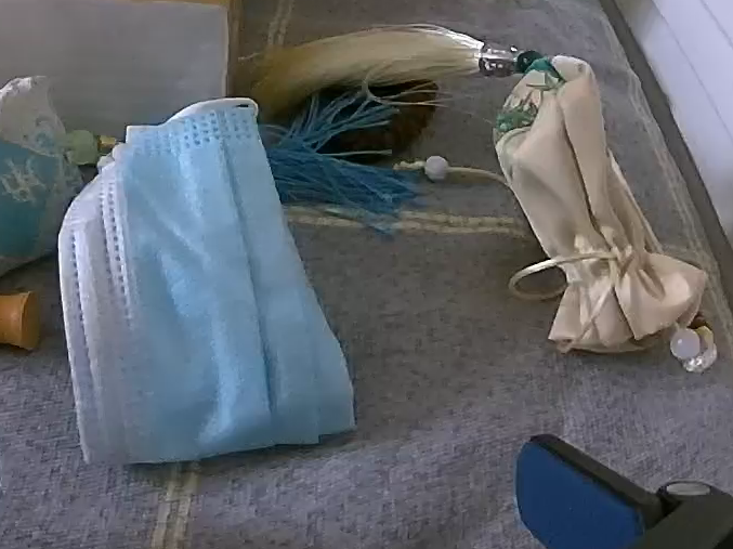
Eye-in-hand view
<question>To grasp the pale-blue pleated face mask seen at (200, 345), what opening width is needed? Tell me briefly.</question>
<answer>Roughly 5.3 cm.</answer>
